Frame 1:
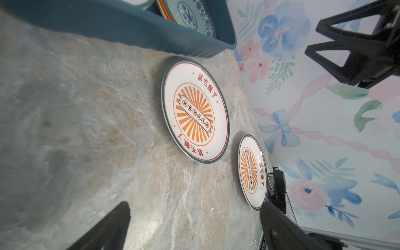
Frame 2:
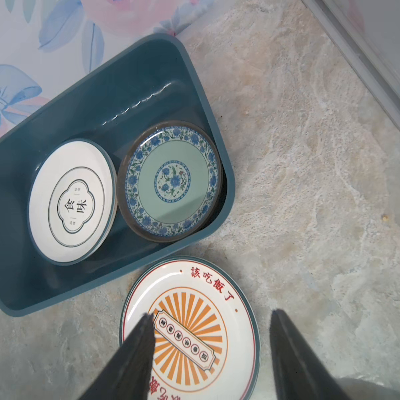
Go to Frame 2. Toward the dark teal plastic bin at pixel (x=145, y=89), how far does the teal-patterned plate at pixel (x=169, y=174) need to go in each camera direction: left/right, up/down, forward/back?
left: 4 centimetres, up: 12 centimetres, forward: 3 centimetres
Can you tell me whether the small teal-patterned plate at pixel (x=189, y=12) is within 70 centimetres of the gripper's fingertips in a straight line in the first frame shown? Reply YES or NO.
YES
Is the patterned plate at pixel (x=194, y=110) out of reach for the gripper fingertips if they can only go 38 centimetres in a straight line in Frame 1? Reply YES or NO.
NO
